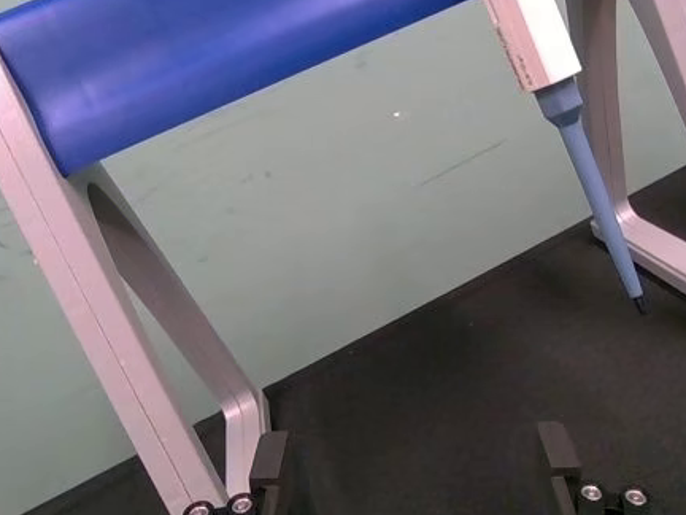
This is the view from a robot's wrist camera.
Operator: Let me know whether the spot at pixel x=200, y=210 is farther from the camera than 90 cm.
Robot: Nope.
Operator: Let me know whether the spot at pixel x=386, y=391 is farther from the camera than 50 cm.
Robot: Nope.
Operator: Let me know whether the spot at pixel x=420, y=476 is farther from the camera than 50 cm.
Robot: Nope.
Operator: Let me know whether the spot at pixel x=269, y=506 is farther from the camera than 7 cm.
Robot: Yep.
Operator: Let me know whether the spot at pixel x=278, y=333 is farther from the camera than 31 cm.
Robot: Yep.
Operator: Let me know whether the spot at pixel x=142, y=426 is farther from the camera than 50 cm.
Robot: Nope.
